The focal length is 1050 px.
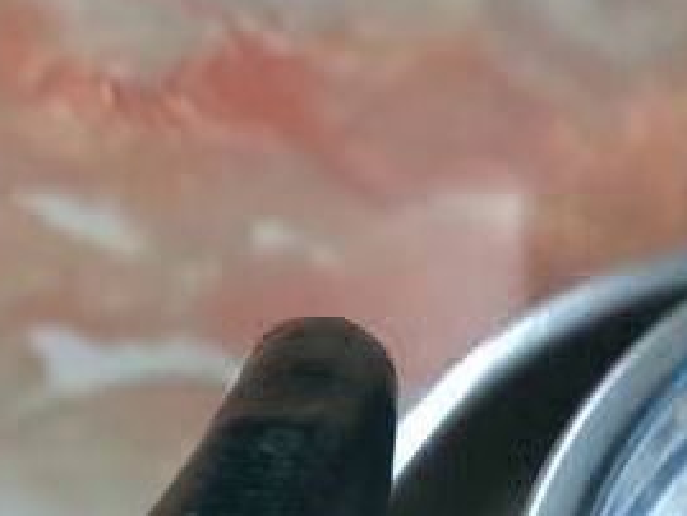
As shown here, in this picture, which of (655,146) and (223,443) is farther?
(655,146)

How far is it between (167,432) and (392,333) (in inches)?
1.61

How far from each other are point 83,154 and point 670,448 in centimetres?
12.1

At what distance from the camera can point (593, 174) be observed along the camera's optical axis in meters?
0.209

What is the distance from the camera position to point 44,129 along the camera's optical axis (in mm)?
204

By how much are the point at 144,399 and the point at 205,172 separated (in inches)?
1.94

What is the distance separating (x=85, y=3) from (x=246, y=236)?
6.8 centimetres

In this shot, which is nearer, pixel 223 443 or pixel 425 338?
pixel 223 443

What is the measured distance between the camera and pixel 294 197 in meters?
0.198

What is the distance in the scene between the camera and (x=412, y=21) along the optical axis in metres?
0.232

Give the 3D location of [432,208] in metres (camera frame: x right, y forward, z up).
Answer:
(0.018, 0.200, 0.009)

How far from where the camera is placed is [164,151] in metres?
0.203

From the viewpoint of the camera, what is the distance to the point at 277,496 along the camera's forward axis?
0.228 ft

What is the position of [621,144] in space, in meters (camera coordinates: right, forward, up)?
(0.059, 0.215, 0.024)

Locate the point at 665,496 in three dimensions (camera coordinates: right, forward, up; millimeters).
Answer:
(44, 136, -33)

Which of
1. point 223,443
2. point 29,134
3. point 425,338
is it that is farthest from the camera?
point 29,134

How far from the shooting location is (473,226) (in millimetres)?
198

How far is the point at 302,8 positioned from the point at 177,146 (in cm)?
4.8

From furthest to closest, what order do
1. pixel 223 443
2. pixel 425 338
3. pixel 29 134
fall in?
pixel 29 134 > pixel 425 338 > pixel 223 443

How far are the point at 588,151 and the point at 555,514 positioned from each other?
11.5 centimetres

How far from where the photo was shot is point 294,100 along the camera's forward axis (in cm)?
21.4

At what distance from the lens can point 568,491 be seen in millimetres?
116
